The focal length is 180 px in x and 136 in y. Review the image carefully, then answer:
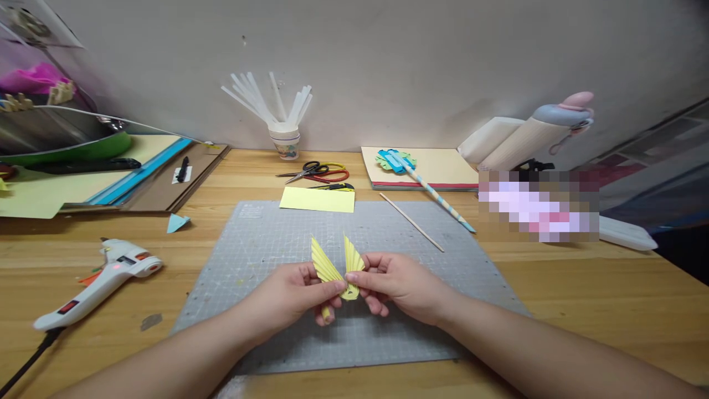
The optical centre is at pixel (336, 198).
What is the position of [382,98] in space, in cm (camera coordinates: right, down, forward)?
(10.6, -30.3, 40.1)

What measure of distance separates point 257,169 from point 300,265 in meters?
0.35

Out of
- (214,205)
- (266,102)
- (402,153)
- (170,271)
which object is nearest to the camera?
(170,271)

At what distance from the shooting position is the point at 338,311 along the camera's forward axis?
22.6cm

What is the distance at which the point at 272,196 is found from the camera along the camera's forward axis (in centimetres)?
37.2

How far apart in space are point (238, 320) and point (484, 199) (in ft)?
1.64

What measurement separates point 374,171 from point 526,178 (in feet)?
1.44

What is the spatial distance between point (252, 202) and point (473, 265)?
0.42m

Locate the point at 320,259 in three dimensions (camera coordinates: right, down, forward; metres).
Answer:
(-0.019, 0.098, 0.216)

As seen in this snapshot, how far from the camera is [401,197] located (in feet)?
1.29

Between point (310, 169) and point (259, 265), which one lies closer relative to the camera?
point (259, 265)

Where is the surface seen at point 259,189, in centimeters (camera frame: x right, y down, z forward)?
(-16.7, -2.7, 38.6)

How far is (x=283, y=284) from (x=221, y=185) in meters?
0.33

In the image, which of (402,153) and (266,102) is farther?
(402,153)

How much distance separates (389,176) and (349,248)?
0.893 ft

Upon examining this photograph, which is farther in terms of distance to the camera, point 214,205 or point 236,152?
point 236,152

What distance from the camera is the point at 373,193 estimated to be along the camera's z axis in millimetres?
395

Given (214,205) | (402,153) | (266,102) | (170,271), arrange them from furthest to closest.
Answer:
1. (402,153)
2. (266,102)
3. (214,205)
4. (170,271)

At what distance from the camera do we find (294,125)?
1.279ft

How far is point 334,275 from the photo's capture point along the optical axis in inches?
8.16

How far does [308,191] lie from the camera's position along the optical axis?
36.5 centimetres

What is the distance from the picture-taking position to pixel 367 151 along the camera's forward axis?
1.653 feet

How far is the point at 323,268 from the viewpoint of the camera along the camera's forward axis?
0.691 feet
